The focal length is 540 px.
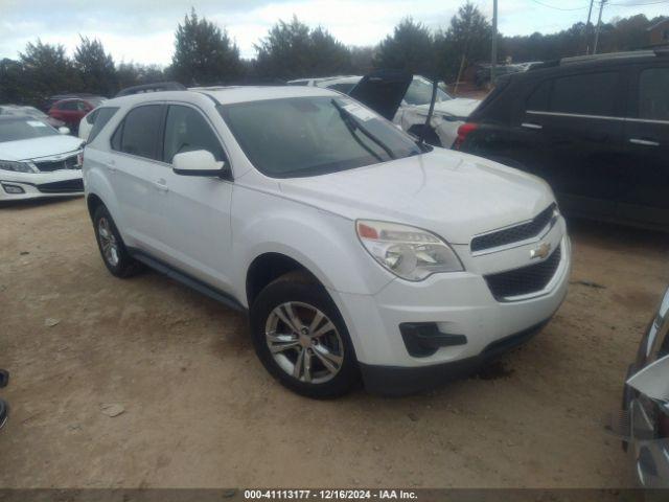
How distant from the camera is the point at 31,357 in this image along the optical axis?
3.91 meters

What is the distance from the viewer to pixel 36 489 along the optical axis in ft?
8.64

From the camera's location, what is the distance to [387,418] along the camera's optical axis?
9.61 feet

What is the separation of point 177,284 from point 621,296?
3785 millimetres

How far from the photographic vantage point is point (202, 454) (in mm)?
2762

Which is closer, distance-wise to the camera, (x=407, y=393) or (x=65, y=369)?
(x=407, y=393)

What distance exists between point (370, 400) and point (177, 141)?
7.52ft

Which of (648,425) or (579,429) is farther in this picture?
(579,429)

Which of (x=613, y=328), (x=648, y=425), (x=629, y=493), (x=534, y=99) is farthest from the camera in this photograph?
(x=534, y=99)

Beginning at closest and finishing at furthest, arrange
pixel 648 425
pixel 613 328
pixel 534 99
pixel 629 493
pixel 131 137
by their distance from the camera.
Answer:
pixel 648 425, pixel 629 493, pixel 613 328, pixel 131 137, pixel 534 99

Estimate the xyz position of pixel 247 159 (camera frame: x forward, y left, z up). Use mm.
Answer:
(3270, 531, 557)

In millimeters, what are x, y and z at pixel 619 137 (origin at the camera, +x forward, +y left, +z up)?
(4727, -2506, 998)

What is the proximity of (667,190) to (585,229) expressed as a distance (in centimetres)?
118

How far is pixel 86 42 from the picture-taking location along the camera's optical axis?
1512 inches

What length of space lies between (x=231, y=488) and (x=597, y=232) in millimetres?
4609

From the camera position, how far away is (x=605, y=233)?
18.1 ft

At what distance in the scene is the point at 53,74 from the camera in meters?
36.0

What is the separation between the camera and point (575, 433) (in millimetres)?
2701

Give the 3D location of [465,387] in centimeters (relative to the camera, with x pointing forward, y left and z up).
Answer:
(314, -77, -80)

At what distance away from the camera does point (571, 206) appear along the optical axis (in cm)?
512

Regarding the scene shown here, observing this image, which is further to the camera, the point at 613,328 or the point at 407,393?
the point at 613,328

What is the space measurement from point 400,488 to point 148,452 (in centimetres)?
132

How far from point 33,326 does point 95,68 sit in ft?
128
